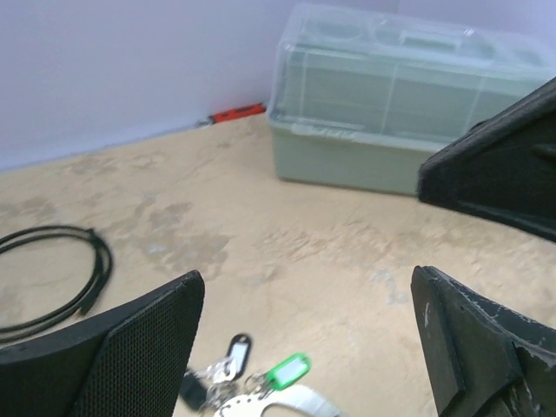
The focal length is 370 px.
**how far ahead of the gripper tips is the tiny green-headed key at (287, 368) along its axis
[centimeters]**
Close to 5.1 cm.

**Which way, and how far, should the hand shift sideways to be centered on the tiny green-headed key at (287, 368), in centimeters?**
Probably 3.8 cm to the left.

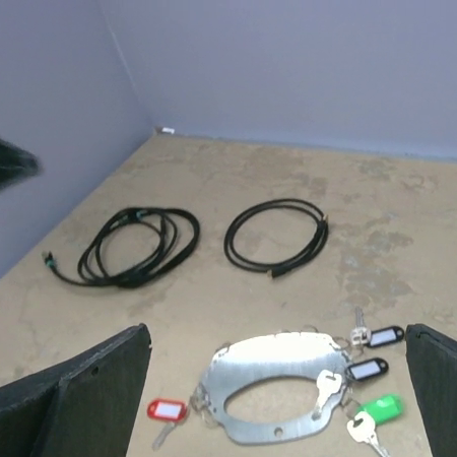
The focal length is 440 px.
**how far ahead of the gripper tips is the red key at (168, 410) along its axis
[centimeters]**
Close to 12.2 cm.

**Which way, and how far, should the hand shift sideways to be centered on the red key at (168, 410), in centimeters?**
Probably 12.5 cm to the left.

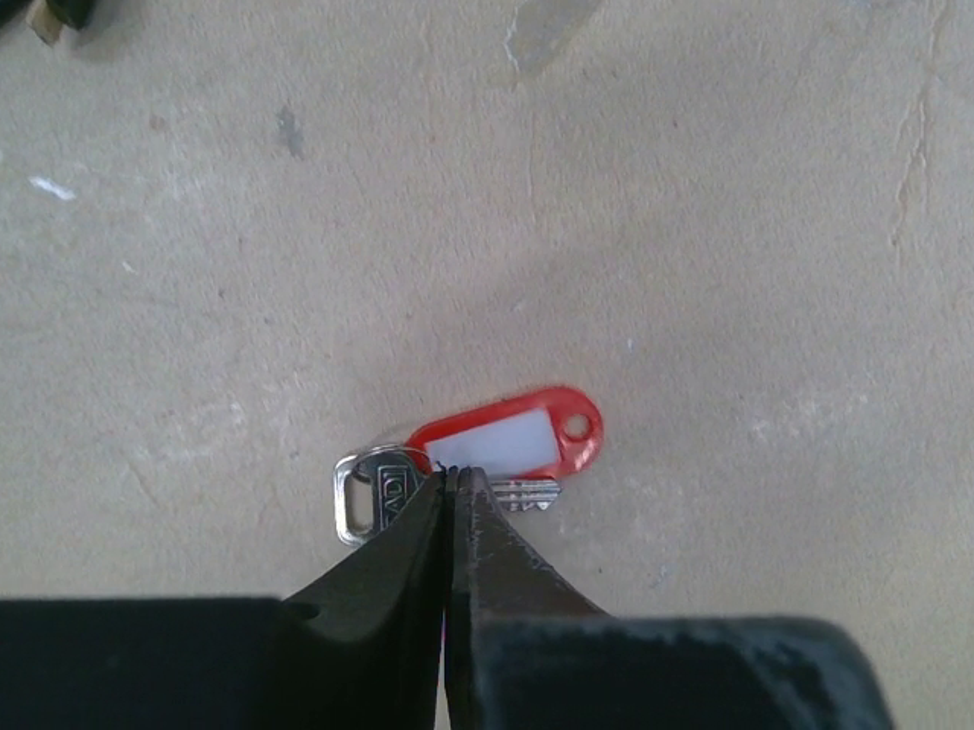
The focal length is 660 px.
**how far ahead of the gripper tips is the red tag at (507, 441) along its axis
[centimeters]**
Close to 0.9 cm.

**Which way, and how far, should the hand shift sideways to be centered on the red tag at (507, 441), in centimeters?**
Probably 1.1 cm to the right.

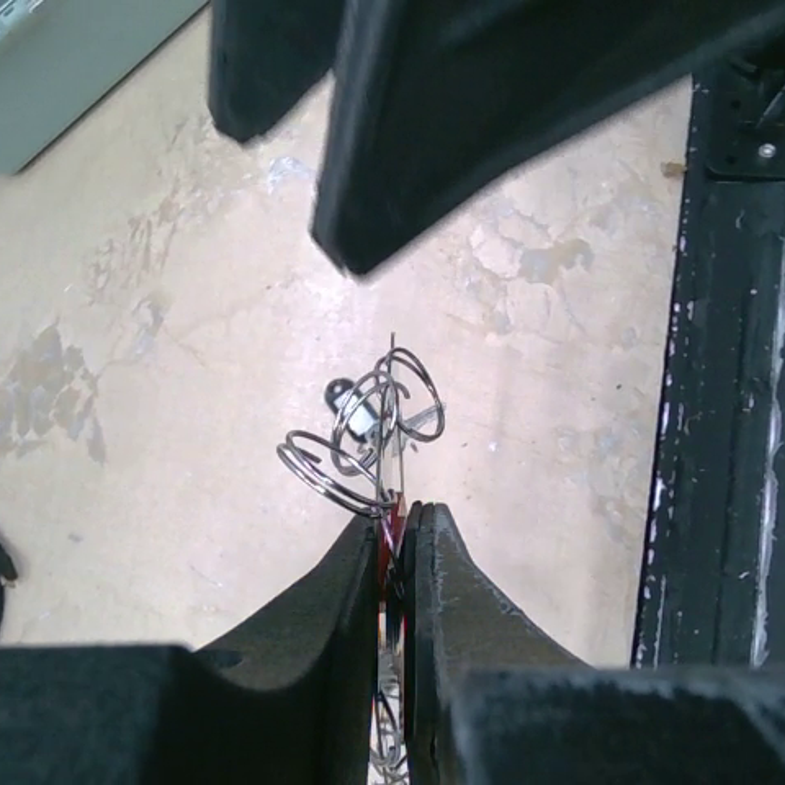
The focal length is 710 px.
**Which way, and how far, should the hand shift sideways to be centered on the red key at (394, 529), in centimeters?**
Probably 0.2 cm to the left.

